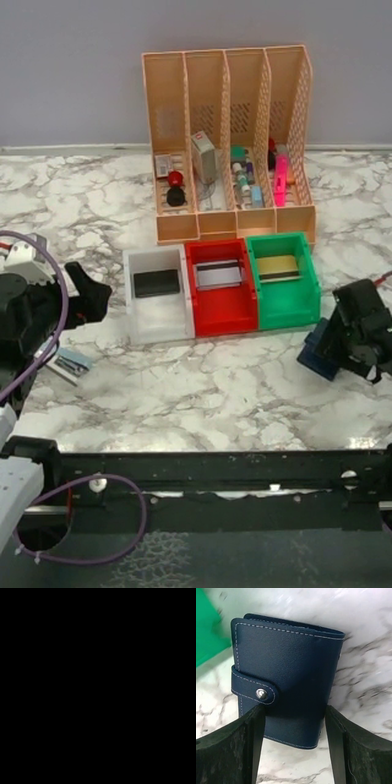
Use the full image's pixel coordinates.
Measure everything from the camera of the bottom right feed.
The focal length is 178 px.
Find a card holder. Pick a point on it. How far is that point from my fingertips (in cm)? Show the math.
Where the fingertips would meet: at (294, 709), depth ≈ 14.9 cm
Card holder: at (290, 666), depth ≈ 12.2 cm
Forward = object depth - fingertip depth = 12.2 - 14.9 = -2.7 cm
Right of the fingertips ≈ -0.2 cm
Down from the fingertips ≈ -3.3 cm
Total distance = √(forward² + right² + down²) = √((-2.7)² + (-0.2)² + (-3.3)²) = 4.3 cm
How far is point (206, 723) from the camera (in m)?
0.199
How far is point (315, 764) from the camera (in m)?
0.186
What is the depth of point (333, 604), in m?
0.120
